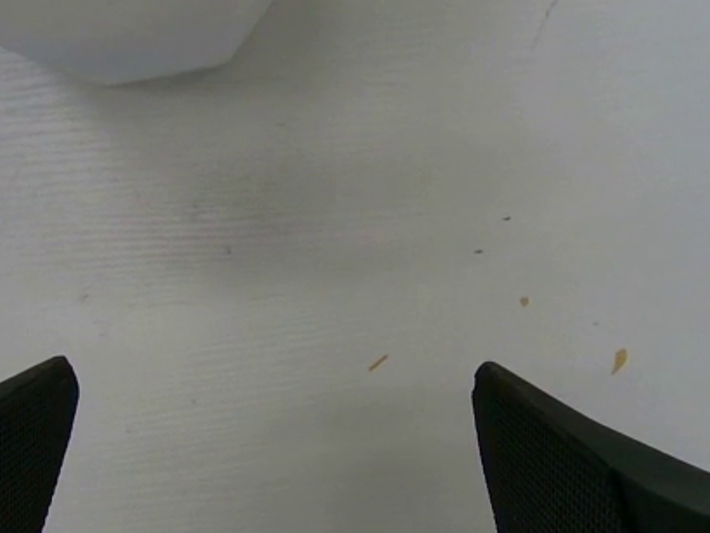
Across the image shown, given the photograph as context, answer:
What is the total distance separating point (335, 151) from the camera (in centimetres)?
34.4

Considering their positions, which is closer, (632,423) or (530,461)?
(530,461)

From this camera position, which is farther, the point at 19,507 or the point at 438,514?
the point at 438,514

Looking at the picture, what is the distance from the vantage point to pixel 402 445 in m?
0.356

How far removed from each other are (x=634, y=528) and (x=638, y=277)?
12.16 inches

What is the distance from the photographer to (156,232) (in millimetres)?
337

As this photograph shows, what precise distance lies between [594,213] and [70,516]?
1.037ft

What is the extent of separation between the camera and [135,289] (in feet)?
1.107

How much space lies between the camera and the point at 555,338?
1.186 ft

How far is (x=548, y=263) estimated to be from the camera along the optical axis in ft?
1.178

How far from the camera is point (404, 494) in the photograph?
0.358 m

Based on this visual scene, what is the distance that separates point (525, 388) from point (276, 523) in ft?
0.871

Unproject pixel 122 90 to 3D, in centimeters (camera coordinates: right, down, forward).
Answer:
(-11.5, -8.7, 33.1)

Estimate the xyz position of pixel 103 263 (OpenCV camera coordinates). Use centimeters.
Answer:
(-12.8, -0.1, 33.5)

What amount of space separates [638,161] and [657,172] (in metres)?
0.012

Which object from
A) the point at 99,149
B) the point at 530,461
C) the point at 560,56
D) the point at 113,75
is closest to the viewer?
the point at 530,461

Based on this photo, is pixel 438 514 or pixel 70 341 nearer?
pixel 70 341

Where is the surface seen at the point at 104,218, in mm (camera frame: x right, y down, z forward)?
(-126, -24, 334)

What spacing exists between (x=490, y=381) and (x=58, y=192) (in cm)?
26.7

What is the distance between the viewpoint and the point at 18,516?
11.3cm

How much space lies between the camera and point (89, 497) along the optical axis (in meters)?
0.340

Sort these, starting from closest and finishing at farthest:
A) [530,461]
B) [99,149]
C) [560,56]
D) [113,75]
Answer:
[530,461] < [113,75] < [99,149] < [560,56]

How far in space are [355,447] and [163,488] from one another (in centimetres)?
10.3
